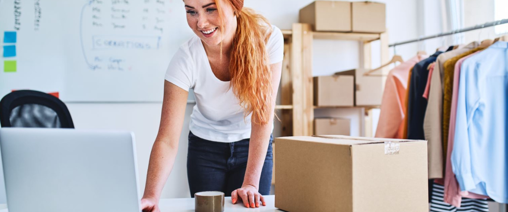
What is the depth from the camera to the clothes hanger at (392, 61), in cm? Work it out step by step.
Edges: (363, 73), (402, 59)
Real size across the line of sight ≈ 26.3 cm
Apparent size = √((402 − 363)² + (73 − 59)²) = 41 px
Focal length ≈ 400 px
Distance from the camera = focal length × real size ÷ apparent size = 400 × 26.3 ÷ 41 = 256.6 cm
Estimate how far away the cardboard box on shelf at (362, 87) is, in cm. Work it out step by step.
Edges: (336, 74), (380, 74)
Real size across the line of sight ≈ 29.8 cm
Apparent size = 380 − 336 = 44 px
Distance from the camera = focal length × real size ÷ apparent size = 400 × 29.8 ÷ 44 = 270.9 cm
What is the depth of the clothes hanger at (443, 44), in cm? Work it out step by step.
Edges: (443, 36), (443, 51)
Real size across the line of sight ≈ 8.3 cm
Apparent size = 51 − 36 = 15 px
Distance from the camera = focal length × real size ÷ apparent size = 400 × 8.3 ÷ 15 = 221.3 cm
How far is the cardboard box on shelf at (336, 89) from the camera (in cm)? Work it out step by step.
Edges: (313, 91), (354, 91)
Real size across the line of sight ≈ 26.4 cm
Apparent size = 354 − 313 = 41 px
Distance from the camera = focal length × real size ÷ apparent size = 400 × 26.4 ÷ 41 = 257.6 cm
